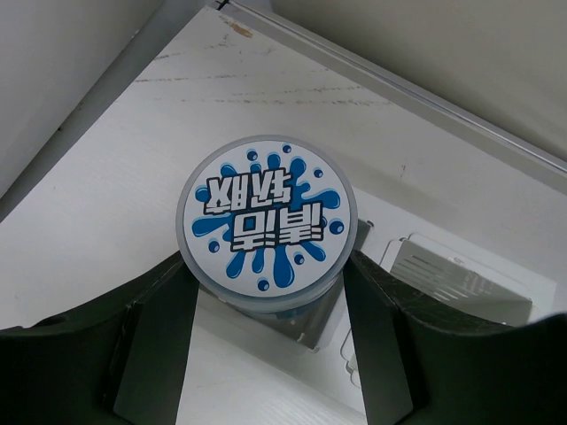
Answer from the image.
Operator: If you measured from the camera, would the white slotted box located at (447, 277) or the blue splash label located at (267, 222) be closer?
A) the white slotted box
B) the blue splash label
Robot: B
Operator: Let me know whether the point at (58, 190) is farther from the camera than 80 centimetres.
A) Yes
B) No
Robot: B
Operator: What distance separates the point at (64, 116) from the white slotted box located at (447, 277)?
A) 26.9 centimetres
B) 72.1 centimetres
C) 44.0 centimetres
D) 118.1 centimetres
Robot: C
